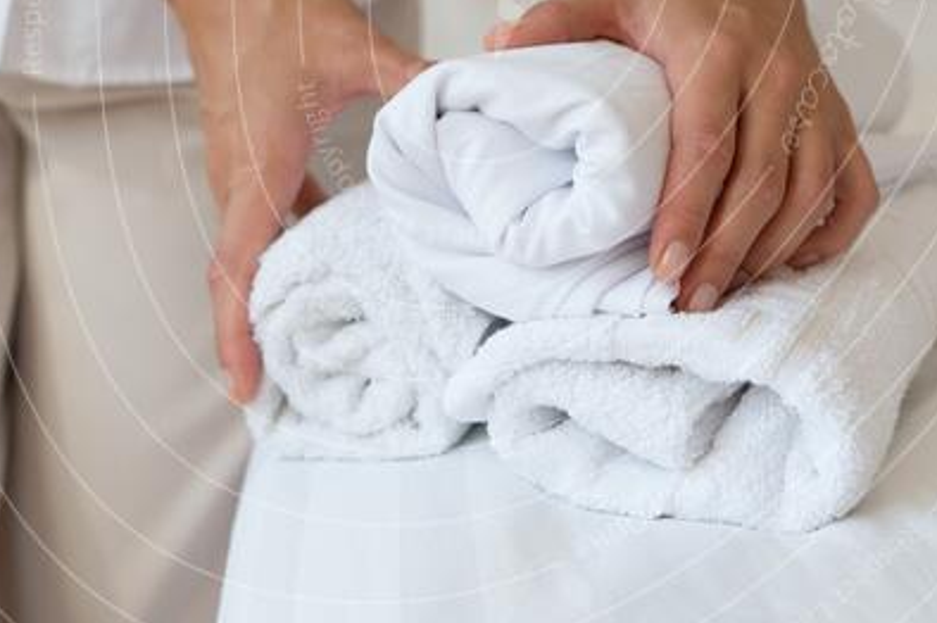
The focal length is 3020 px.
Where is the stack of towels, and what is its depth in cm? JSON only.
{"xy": [588, 315], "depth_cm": 111.9}
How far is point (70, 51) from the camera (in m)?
1.270
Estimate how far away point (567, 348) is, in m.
1.121
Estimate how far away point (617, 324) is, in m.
1.117
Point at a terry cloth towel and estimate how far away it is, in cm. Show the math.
Position in the image: (571, 162)
Edges: (395, 224), (900, 48)
Span in pixels = sqrt((900 - 395)**2 + (224 - 48)**2) = 535 px
Real span ~ 19.8 cm
Depth = focal length * real span / span in pixels = 3020 * 19.8 / 535 = 111.8 cm
